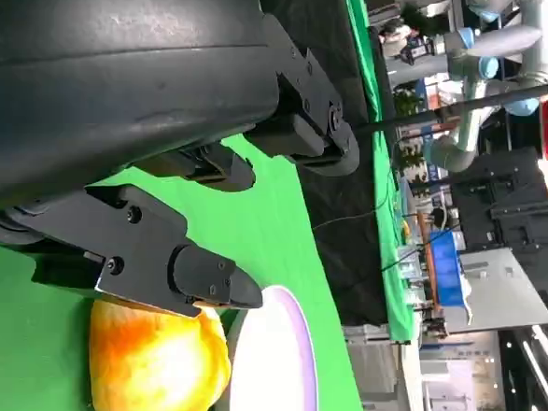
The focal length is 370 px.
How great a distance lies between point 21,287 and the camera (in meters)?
0.158

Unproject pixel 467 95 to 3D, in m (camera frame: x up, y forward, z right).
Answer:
(0.455, 1.494, 0.798)

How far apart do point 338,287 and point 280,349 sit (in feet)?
2.544

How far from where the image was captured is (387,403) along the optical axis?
1.314 m

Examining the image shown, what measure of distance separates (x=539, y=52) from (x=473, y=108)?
98.2 cm

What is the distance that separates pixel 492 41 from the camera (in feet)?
4.835

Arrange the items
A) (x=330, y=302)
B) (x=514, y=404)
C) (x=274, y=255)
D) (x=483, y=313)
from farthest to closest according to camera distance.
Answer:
(x=514, y=404) → (x=483, y=313) → (x=330, y=302) → (x=274, y=255)

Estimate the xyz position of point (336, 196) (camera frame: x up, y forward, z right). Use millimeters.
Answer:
(24, 1030, 176)

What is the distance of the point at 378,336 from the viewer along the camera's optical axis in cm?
114.0

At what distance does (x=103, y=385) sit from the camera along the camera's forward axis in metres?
0.160

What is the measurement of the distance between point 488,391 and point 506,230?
3.351m

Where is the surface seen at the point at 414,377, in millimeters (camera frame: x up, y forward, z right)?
(-706, 1454, 575)

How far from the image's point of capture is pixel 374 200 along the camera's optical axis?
1003 millimetres

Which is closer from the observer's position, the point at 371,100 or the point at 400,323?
the point at 371,100

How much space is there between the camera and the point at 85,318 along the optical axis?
18.3 cm

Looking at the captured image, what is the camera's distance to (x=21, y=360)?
152 millimetres

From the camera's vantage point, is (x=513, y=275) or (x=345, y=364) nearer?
(x=345, y=364)

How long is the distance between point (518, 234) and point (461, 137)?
1.105m

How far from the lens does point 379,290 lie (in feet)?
3.575

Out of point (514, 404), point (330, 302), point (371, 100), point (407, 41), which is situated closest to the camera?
point (330, 302)

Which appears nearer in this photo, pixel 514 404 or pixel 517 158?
pixel 517 158

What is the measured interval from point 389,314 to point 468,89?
3.251 ft

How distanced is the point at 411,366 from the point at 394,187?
0.707m
